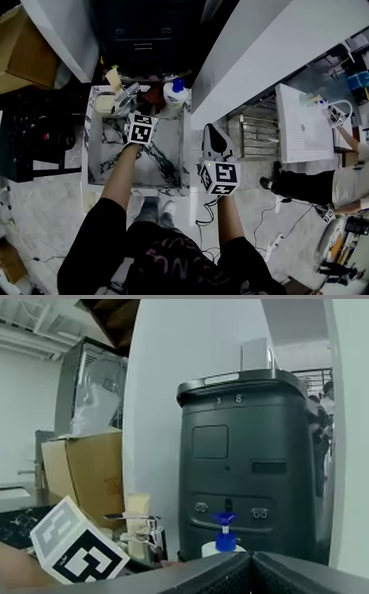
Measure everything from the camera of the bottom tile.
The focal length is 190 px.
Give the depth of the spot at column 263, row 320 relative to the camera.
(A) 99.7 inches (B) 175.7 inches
(A)
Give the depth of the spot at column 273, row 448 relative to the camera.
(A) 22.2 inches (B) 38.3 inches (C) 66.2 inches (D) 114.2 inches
(A)
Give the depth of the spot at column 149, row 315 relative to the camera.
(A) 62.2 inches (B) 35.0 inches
(B)
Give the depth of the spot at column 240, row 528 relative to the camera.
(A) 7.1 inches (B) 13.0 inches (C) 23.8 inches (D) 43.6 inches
(C)
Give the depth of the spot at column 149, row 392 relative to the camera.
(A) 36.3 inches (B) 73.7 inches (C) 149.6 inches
(A)
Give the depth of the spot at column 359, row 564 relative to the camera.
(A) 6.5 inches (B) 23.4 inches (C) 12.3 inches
(A)
